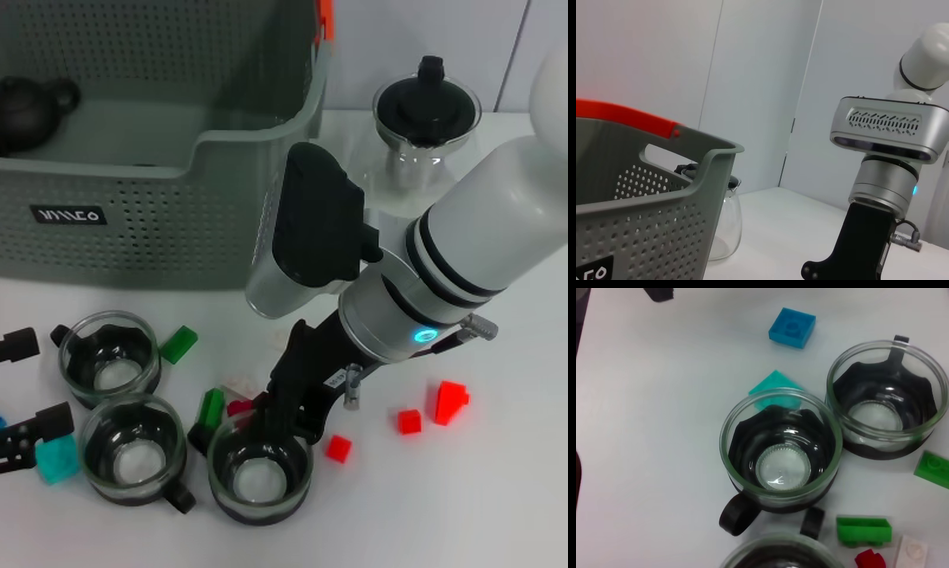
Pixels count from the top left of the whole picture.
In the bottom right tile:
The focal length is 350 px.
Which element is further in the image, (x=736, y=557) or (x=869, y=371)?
(x=869, y=371)

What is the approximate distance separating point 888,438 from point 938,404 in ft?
0.14

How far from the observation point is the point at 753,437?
0.25 metres

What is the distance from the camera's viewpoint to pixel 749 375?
0.30 meters

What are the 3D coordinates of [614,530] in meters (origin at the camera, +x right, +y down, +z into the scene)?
(-0.105, 0.071, 0.248)

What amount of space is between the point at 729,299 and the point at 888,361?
0.18 metres

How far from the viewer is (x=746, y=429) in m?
0.24

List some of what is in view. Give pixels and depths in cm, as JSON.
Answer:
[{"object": "white block", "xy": [911, 553], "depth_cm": 21.3}]

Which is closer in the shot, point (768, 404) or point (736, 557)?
point (736, 557)

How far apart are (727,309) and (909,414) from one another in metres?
0.20

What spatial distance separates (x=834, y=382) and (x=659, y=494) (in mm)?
149

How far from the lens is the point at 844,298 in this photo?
338 mm

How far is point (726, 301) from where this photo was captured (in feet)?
1.16

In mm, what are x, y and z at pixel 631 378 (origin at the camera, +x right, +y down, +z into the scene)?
(-120, -45, 315)

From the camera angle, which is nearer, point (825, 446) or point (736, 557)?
point (736, 557)

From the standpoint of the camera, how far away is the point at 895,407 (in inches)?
10.73

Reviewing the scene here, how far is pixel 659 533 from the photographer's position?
24.4cm

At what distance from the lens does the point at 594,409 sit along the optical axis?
30.2cm
